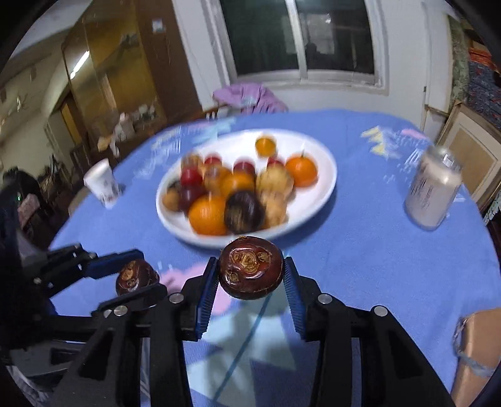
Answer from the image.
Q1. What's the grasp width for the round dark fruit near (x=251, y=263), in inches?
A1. The round dark fruit near (x=251, y=263): about 1.5 inches.

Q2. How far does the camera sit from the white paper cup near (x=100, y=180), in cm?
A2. I'd say 30.2 centimeters.

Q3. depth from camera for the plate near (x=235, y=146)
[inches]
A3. Roughly 13.9 inches from the viewpoint.

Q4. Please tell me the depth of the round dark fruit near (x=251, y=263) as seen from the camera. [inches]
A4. That's 4.3 inches.

